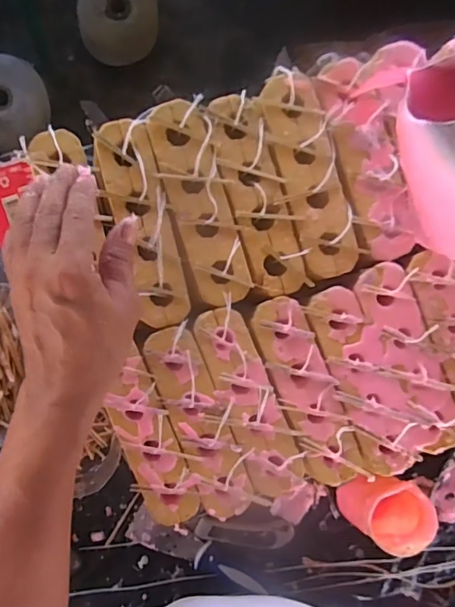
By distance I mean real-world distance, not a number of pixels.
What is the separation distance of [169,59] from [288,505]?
119.8 cm

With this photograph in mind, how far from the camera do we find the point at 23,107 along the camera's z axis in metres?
1.261

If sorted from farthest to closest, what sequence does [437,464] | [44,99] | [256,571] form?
1. [44,99]
2. [437,464]
3. [256,571]

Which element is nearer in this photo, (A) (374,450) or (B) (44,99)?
(A) (374,450)

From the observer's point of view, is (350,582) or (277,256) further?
(350,582)

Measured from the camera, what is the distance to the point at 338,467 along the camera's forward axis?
0.432 meters

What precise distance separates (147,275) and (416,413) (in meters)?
0.252

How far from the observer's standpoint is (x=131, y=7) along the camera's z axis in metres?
1.337

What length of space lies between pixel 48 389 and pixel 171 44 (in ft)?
4.270

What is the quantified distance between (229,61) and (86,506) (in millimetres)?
1265

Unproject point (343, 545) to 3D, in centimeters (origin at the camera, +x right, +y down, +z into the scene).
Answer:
(14.4, 30.9, 63.8)

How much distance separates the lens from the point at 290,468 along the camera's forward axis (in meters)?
0.420

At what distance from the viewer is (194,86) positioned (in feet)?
4.714

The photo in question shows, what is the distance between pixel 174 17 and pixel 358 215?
119.2 cm

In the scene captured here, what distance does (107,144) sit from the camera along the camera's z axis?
1.329ft

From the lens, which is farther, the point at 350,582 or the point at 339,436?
the point at 350,582

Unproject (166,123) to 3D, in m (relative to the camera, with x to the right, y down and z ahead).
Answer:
(-0.051, -0.139, 0.419)

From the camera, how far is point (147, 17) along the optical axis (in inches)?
53.85

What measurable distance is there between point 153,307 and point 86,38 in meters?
1.176

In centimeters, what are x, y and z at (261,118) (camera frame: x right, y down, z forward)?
(2.3, -14.4, 44.0)

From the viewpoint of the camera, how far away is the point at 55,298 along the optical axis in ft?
1.010

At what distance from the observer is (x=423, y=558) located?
0.658 meters

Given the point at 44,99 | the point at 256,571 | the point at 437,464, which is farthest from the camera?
the point at 44,99
